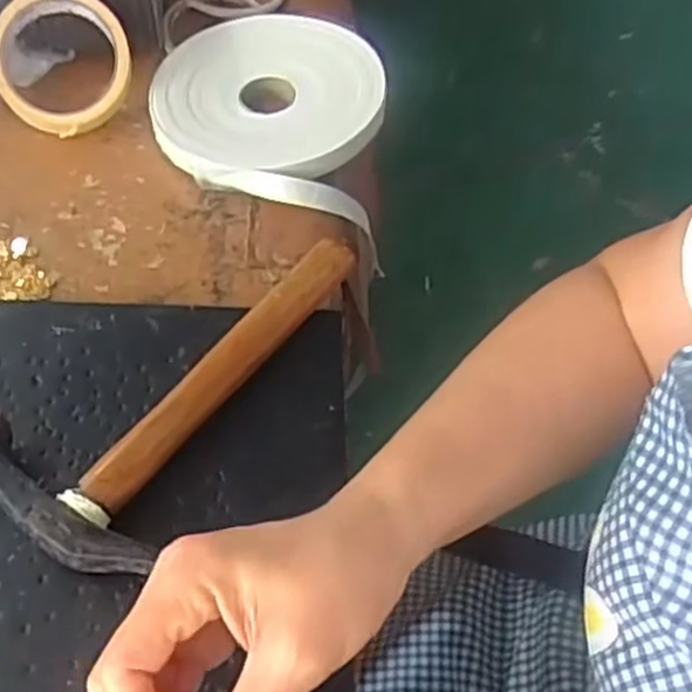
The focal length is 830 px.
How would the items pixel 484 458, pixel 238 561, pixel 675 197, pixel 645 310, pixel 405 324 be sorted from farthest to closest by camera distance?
pixel 675 197 → pixel 405 324 → pixel 645 310 → pixel 484 458 → pixel 238 561

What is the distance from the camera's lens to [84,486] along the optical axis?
38.2cm

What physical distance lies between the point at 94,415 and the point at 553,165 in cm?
139.4

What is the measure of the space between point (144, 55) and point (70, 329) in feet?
0.85

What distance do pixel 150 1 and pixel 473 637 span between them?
0.48 m

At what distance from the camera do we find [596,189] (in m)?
1.66

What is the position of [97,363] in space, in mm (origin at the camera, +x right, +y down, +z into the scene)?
(-137, 10, 449)

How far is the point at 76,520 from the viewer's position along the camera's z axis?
14.54 inches

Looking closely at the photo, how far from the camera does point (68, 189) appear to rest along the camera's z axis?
55.0 cm

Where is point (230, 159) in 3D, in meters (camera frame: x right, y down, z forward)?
(-0.076, -0.120, 0.542)

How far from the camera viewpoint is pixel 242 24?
64.0 centimetres

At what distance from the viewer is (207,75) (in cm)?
59.7

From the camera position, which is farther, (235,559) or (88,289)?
(88,289)

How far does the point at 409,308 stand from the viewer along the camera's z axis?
4.755ft

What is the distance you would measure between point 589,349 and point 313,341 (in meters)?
0.15

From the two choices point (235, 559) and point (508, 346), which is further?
point (508, 346)

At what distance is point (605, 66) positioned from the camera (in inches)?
71.74

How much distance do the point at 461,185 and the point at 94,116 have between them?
1.08m

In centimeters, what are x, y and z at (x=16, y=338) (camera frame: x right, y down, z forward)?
(-18.5, -0.4, 45.3)

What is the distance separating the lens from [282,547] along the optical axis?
11.52 inches

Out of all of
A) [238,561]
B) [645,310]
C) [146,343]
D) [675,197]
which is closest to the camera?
[238,561]

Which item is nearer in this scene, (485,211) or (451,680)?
(451,680)

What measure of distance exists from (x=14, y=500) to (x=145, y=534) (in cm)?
6.3
